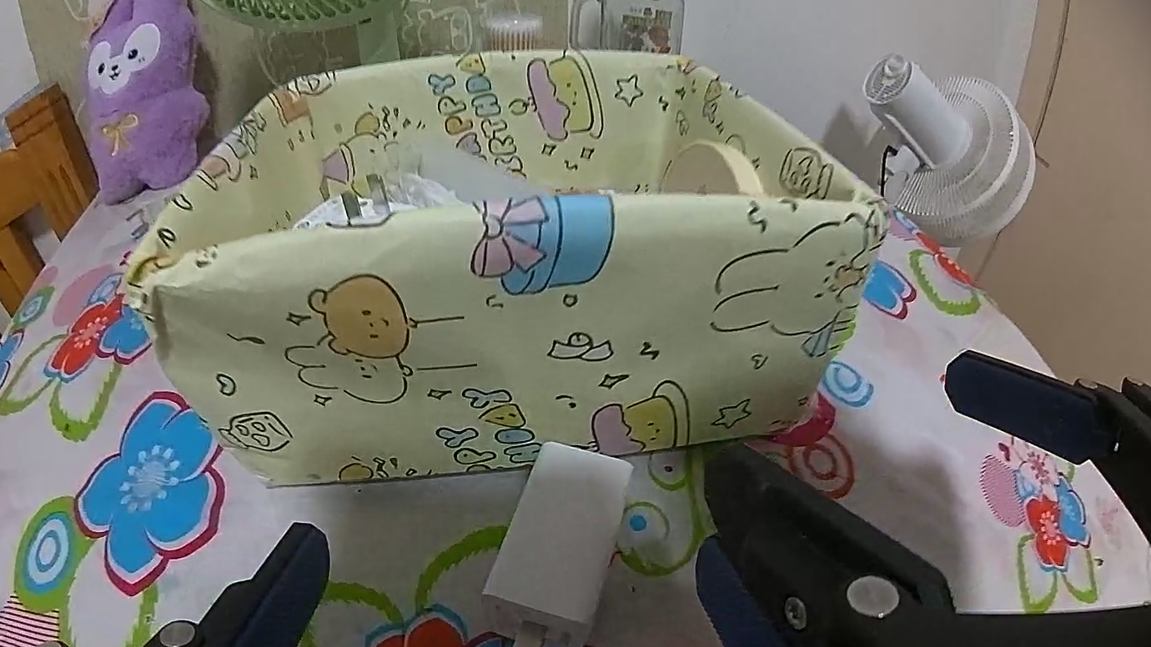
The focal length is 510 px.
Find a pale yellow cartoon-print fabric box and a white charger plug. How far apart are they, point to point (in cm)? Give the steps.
Pale yellow cartoon-print fabric box: pixel (659, 313), depth ~ 11.6 cm
White charger plug: pixel (547, 577), depth ~ 11.1 cm
Gap across the image ~ 6.6 cm
Depth gap = 11.6 - 11.1 = 0.5 cm
Straight-line distance = sqrt(gap across the image**2 + depth gap**2) = sqrt(6.6**2 + 0.5**2) = 6.6 cm
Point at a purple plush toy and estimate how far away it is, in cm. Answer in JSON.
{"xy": [144, 106], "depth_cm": 31.5}
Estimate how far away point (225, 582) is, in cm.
14.7
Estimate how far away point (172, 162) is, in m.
0.36
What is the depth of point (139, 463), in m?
0.18
